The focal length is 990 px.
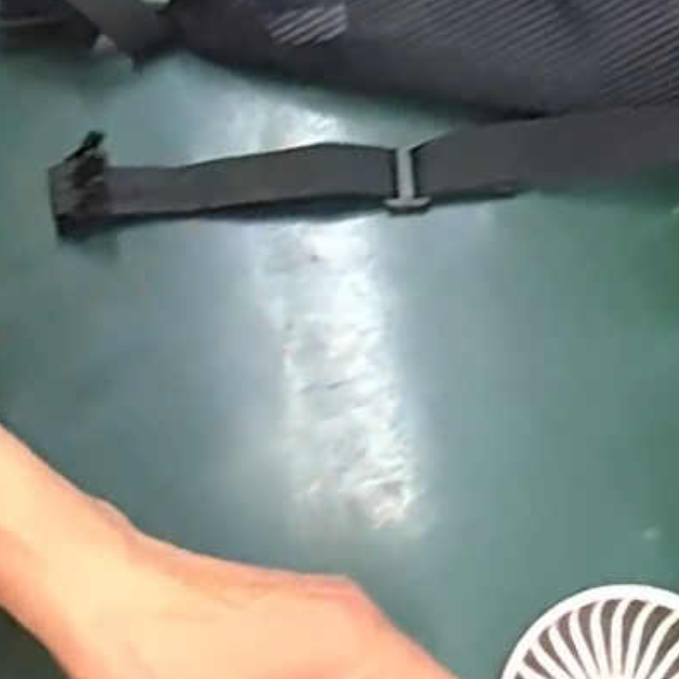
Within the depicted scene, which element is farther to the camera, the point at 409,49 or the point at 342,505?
the point at 409,49

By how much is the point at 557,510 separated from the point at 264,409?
0.123m

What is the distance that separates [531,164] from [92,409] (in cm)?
21.0

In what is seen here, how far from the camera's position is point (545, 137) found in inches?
16.56

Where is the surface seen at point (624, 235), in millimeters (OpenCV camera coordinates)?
(123, -45, 420)

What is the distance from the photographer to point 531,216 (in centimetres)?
42.6

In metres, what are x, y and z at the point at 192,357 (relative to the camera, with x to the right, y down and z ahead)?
(-0.060, 0.007, 0.416)

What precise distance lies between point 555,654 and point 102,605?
16.4 centimetres

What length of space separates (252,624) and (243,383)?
0.142 metres

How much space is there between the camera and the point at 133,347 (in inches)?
16.55

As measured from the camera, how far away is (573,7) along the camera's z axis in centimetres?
41.2

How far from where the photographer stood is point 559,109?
41.8 centimetres

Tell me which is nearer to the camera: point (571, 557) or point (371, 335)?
point (571, 557)

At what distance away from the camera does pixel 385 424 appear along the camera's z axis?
39.6 centimetres

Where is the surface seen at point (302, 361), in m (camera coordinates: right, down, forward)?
(-0.015, 0.009, 0.409)

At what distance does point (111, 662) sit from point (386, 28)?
0.957 feet

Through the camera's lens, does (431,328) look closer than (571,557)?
No

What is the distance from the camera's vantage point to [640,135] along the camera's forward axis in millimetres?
411

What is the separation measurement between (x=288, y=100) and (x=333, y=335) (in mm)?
121

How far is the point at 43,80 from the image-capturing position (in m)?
0.479

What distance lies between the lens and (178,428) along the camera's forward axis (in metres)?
0.405
